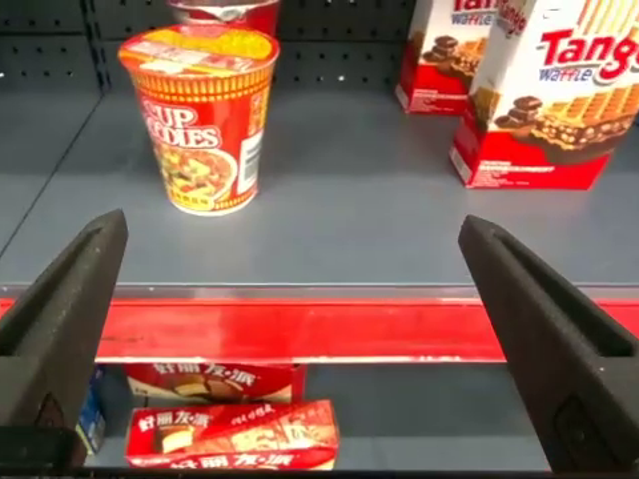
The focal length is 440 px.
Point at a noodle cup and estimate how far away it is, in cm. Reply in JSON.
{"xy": [197, 65], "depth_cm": 24.8}
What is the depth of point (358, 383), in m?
0.665
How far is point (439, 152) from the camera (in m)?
0.379
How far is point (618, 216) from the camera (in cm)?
31.2
